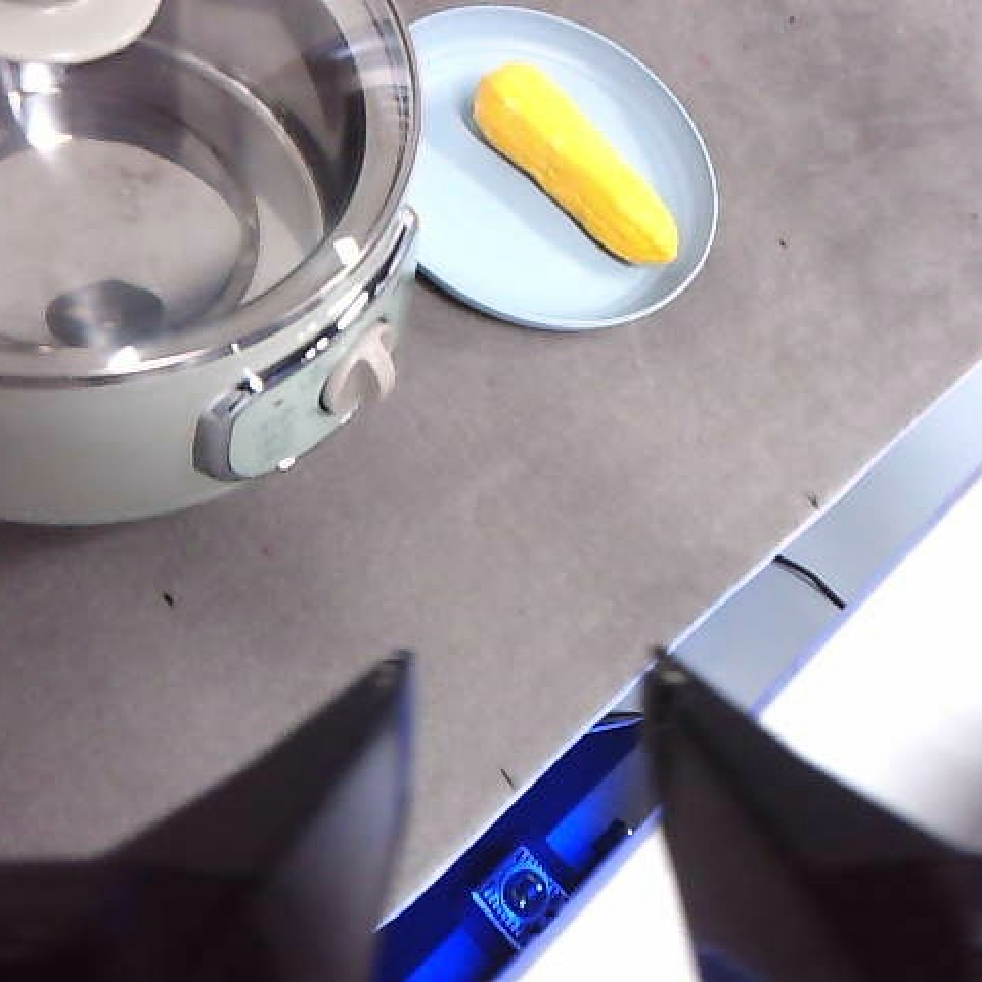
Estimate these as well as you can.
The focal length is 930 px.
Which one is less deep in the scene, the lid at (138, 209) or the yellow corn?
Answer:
lid
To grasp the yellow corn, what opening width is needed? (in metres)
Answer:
0.039
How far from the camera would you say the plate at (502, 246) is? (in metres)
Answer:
0.474
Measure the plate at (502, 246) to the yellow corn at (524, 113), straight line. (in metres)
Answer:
0.068
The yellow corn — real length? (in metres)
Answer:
0.133
